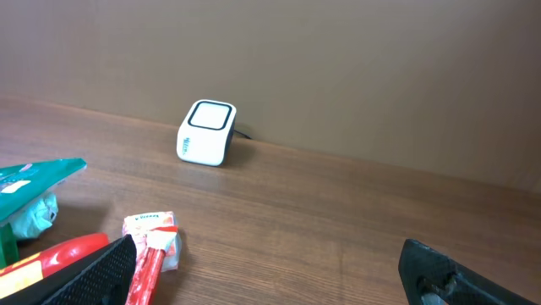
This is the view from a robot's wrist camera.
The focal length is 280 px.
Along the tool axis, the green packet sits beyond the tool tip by 17.3 cm.
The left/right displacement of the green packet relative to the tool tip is 25.2 cm left.
